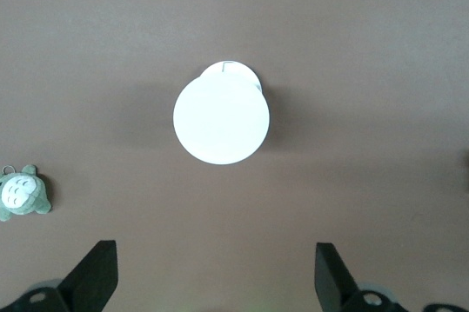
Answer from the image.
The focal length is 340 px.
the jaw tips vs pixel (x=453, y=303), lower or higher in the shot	higher
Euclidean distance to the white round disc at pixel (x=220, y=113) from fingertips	25.9cm
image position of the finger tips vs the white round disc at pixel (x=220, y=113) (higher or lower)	lower
